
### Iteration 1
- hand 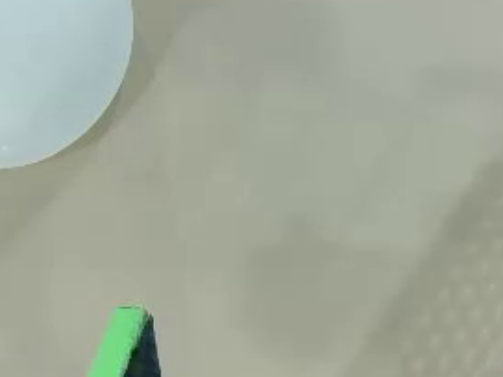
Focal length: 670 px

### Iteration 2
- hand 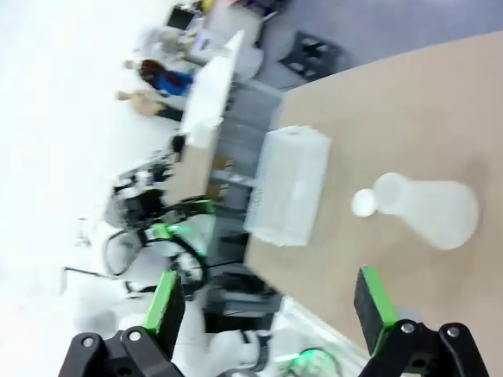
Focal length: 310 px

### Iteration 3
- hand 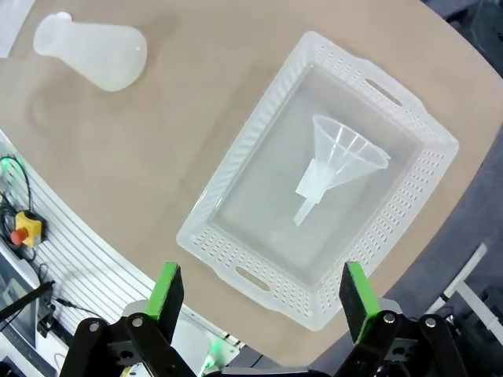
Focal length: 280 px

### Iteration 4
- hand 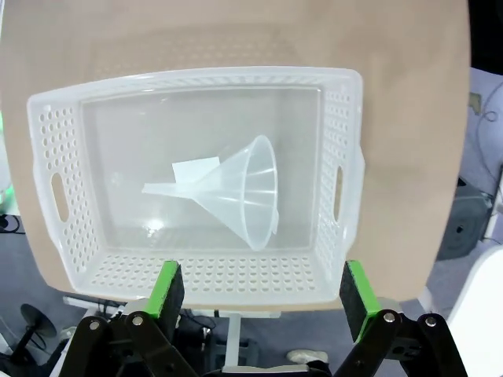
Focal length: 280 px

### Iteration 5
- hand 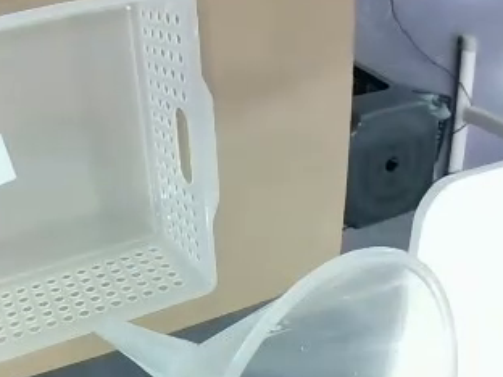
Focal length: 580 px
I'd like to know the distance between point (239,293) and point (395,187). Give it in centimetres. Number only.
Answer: 81.2
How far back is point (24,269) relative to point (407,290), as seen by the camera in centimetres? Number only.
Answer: 23.1
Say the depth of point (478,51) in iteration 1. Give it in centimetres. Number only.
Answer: 27.1
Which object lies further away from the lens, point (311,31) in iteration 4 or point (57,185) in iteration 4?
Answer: point (57,185) in iteration 4
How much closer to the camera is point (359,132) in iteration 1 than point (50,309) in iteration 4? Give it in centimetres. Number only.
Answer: 129.1
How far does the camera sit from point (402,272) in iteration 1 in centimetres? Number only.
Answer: 26.4
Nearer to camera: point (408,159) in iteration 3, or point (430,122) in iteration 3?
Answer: point (430,122) in iteration 3
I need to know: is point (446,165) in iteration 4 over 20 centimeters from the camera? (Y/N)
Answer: Y
